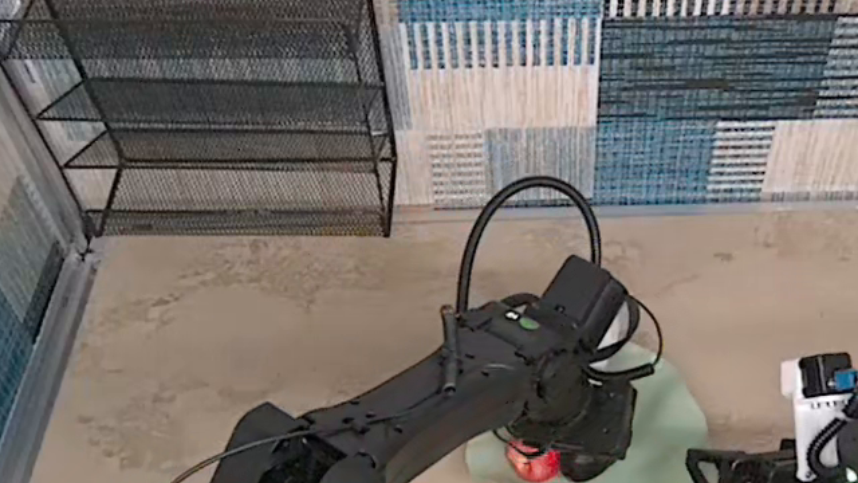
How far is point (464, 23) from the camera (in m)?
1.075
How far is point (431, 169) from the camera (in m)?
1.222
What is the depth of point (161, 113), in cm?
115.5
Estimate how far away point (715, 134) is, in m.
1.196
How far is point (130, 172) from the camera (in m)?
1.189
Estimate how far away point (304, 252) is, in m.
1.203
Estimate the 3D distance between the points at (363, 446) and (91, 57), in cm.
71.5
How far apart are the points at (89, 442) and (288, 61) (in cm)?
45.4
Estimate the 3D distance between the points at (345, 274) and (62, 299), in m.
0.352
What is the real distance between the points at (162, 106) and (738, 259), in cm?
68.0
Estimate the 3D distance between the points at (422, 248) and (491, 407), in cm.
54.1
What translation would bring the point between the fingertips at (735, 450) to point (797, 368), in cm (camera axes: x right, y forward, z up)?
2.7, -9.2, 7.4
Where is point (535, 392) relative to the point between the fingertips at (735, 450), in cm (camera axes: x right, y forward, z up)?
-16.8, -11.4, 5.7
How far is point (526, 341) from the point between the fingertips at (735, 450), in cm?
24.1
